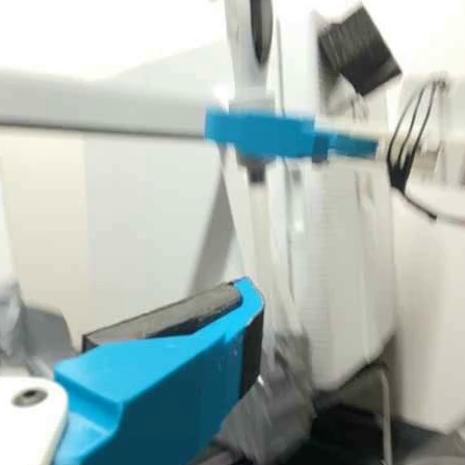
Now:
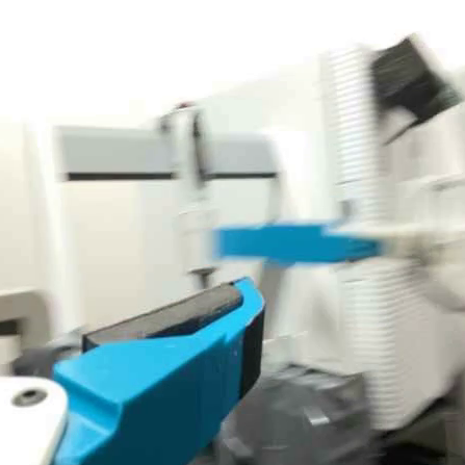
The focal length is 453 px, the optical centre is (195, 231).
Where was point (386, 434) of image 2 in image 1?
[320, 396]
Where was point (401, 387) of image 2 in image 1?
[337, 347]
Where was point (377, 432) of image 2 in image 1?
[312, 393]
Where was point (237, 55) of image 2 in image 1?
[189, 22]
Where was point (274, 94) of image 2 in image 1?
[224, 55]
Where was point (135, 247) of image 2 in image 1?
[80, 215]
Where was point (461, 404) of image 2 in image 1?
[392, 367]
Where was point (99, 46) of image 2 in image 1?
[42, 1]
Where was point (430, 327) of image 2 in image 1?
[366, 292]
